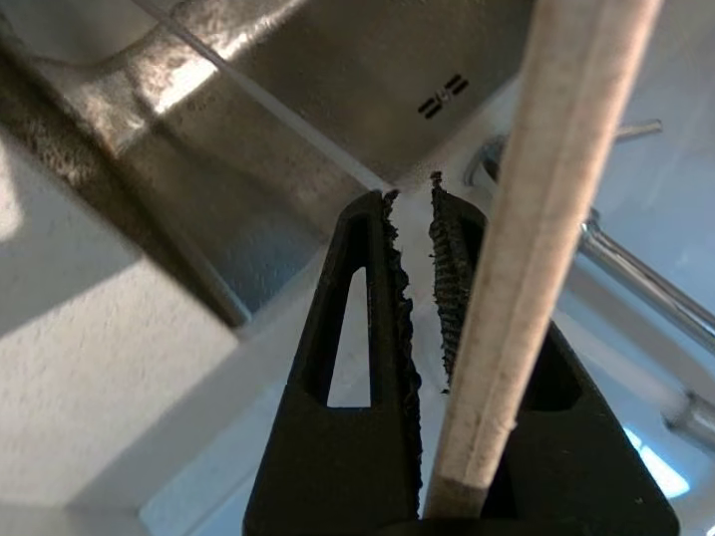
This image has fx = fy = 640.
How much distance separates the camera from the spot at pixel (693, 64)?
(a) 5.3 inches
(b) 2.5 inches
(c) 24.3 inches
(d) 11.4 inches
c
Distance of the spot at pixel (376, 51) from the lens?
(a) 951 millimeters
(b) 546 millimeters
b
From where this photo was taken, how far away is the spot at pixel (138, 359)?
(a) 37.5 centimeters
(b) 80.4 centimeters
a
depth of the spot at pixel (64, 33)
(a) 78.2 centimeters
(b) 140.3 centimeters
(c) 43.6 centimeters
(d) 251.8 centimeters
c
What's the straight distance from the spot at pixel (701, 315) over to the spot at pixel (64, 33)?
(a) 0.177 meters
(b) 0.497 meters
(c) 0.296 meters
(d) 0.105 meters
b
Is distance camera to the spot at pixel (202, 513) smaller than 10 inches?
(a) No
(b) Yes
a
